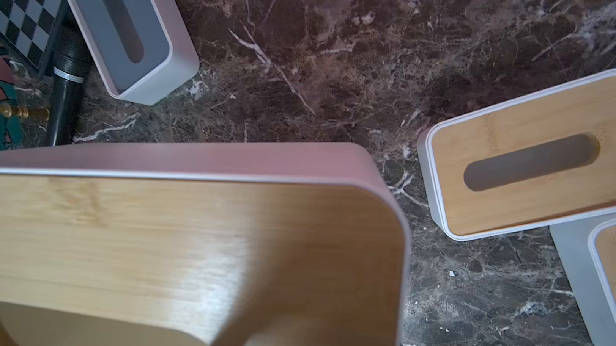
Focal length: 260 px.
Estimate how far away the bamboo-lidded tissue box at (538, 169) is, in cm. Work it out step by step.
True size: about 12.4 cm
Edges: (524, 96), (550, 224)
Size in pixels = sqrt((550 - 524)^2 + (224 - 96)^2) = 131 px
Depth = focal length * true size / size in pixels = 260 * 12.4 / 131 = 24.6 cm
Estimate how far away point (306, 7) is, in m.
0.341
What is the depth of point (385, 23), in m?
0.321
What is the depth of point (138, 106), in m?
0.428
